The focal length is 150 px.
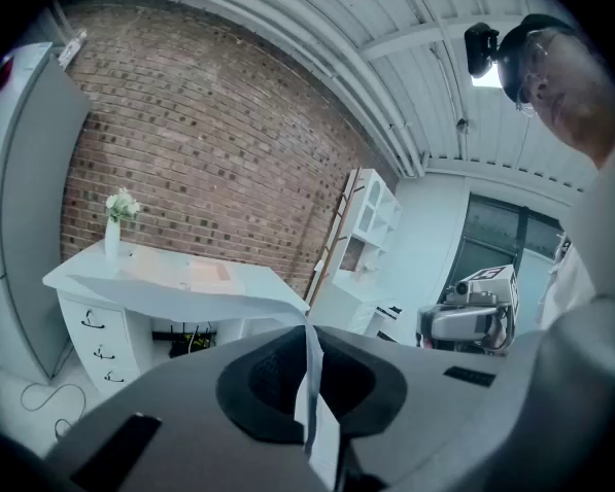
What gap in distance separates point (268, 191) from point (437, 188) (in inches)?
93.99

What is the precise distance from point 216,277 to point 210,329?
62.5 cm

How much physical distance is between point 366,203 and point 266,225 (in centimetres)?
93.3

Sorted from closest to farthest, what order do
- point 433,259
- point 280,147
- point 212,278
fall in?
point 212,278 → point 280,147 → point 433,259

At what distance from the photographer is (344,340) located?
3.23 inches

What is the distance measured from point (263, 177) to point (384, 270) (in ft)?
6.559

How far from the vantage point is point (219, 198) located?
954mm

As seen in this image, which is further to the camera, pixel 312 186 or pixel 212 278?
pixel 312 186

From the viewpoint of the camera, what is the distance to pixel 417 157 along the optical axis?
5.390ft

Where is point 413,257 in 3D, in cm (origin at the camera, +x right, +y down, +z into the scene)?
(148.0, 15.8, 193.4)

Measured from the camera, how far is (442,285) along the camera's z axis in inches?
64.56

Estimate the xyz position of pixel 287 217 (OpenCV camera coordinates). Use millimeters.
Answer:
(-168, -245, 1320)

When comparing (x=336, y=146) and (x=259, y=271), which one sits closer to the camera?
(x=259, y=271)

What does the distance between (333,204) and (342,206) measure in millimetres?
106

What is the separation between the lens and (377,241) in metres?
1.763

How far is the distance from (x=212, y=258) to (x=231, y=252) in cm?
14.5

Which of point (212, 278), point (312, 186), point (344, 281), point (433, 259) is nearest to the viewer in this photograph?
point (212, 278)

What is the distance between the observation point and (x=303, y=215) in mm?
1412

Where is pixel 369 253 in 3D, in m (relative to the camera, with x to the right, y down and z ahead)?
(0.803, 0.098, 1.948)

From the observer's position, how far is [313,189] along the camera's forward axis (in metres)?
1.400

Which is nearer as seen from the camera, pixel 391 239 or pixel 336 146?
pixel 336 146

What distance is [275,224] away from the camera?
1.269 meters

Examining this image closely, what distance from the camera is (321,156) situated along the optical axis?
1346 mm
